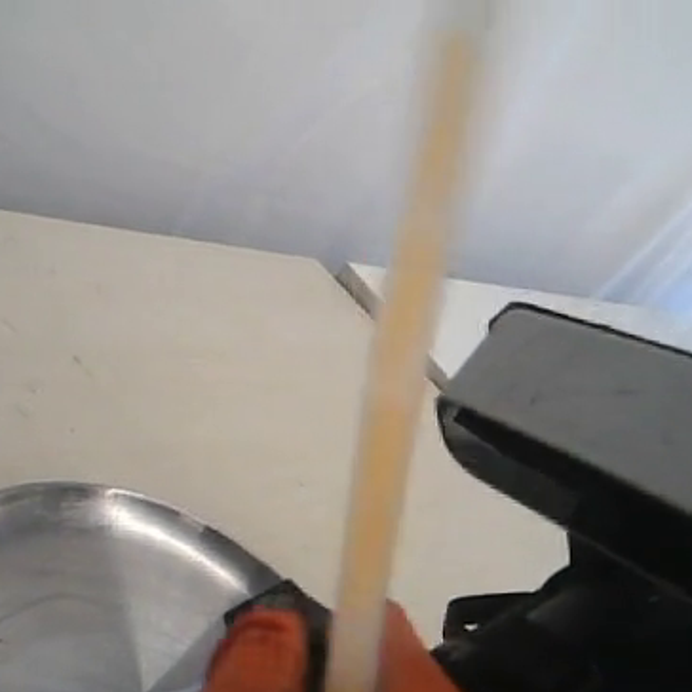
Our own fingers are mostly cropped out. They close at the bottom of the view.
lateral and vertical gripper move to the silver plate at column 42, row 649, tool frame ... left: 134 millimetres, then down: 189 millimetres
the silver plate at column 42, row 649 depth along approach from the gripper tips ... 277 millimetres
